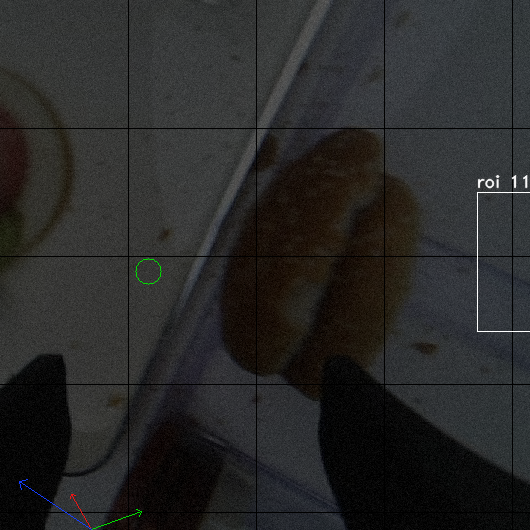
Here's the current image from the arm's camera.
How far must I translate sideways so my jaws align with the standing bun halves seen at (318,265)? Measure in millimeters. Estimate: 34 mm right.
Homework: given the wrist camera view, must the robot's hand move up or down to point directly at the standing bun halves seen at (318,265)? Camera frame says up.
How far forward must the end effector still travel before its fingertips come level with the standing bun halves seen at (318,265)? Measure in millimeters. About 34 mm.
